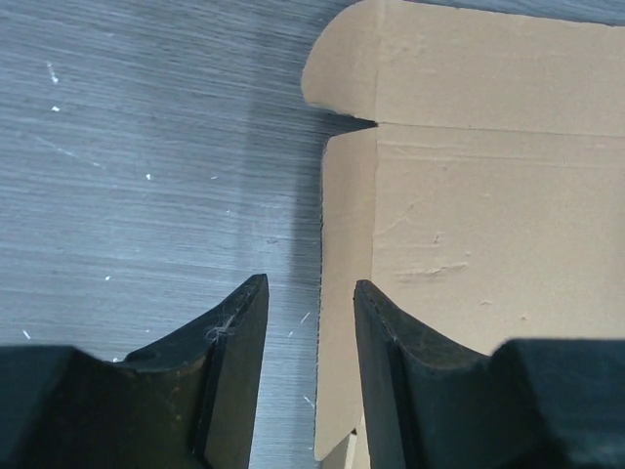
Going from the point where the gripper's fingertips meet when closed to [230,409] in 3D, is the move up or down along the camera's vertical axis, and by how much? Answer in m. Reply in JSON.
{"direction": "down", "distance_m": 0.023}

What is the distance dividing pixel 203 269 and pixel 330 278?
8.2cm

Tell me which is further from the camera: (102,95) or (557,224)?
(557,224)

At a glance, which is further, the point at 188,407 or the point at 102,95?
the point at 102,95

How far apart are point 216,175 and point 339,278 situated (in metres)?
0.096

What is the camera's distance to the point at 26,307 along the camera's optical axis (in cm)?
24.1

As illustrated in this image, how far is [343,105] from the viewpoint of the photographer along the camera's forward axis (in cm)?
21.0

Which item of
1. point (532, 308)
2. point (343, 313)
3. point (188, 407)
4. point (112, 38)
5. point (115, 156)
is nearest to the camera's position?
point (188, 407)

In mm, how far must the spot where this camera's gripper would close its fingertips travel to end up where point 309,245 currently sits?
100

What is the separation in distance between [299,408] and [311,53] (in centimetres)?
25.8

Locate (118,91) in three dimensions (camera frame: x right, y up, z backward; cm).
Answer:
(-10.2, 7.6, -19.9)

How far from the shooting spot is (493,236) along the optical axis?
0.245 meters

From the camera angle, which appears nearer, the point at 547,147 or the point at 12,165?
the point at 12,165

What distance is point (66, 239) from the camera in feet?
0.743

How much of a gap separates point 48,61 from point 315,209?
16.0 centimetres

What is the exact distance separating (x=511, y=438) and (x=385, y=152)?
19.7 centimetres

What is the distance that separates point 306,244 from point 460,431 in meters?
0.201

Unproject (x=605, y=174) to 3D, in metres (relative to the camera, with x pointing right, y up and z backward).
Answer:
(0.187, 0.040, -0.241)

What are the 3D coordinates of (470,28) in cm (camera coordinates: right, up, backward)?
(8.6, 11.4, -20.7)

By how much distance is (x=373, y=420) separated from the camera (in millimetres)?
103

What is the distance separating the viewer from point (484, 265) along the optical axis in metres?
0.250

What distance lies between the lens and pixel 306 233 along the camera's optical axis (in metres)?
0.245

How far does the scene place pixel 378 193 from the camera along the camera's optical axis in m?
0.227

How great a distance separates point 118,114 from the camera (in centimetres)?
20.3

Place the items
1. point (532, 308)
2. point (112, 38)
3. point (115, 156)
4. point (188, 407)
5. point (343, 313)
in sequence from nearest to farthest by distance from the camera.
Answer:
point (188, 407)
point (112, 38)
point (115, 156)
point (343, 313)
point (532, 308)

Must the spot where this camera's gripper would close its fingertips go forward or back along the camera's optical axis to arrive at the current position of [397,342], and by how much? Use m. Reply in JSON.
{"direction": "back", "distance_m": 0.067}

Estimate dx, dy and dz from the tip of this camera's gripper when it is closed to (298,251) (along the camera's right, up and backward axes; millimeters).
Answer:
(-7, 7, -101)
